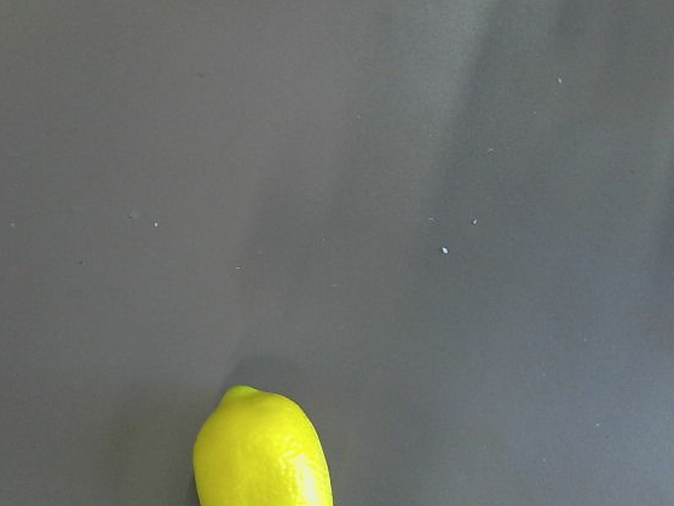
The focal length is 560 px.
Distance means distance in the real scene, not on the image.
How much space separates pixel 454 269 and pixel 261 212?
0.114m

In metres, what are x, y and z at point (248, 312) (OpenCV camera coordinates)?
(-0.050, 0.034, 0.316)

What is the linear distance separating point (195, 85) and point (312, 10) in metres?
0.084

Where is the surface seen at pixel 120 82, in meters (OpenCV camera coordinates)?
(-0.132, -0.104, 0.337)

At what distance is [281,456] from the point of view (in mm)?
250

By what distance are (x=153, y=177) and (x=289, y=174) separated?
0.082 metres

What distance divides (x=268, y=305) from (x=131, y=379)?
8.8 centimetres

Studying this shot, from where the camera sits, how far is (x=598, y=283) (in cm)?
30.7

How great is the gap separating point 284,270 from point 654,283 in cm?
20.1

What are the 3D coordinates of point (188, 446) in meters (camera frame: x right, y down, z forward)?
(-0.082, 0.107, 0.309)

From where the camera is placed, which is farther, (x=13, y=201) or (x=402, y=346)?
(x=13, y=201)

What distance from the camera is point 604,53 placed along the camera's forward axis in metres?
0.322

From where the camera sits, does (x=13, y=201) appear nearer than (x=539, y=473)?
No

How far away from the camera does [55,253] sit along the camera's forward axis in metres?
0.327

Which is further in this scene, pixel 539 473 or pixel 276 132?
pixel 276 132

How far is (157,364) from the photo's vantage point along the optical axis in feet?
1.035

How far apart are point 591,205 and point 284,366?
0.191 meters

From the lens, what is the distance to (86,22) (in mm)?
343

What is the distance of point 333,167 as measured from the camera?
1.060 ft

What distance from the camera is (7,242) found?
0.329 meters

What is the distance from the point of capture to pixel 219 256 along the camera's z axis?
0.321 m
